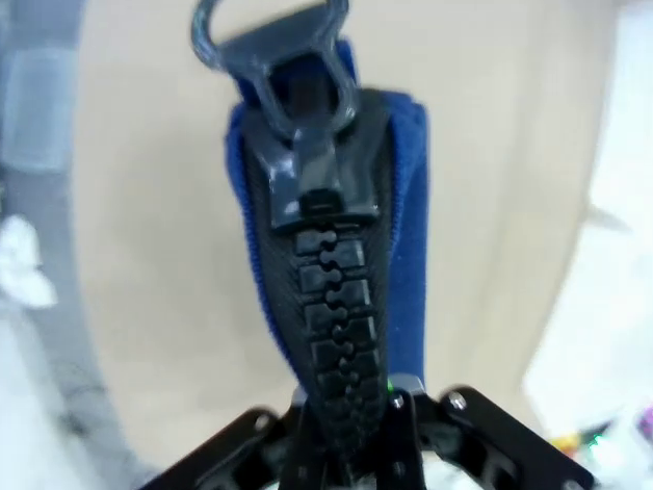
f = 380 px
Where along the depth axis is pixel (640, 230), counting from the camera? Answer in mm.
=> ~307mm
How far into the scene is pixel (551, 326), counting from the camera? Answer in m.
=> ~0.328m
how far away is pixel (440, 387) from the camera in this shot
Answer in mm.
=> ~341mm
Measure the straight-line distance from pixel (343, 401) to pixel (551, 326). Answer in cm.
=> ~33.6cm
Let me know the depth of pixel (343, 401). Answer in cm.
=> ~8.2cm
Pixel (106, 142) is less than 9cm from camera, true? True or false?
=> false
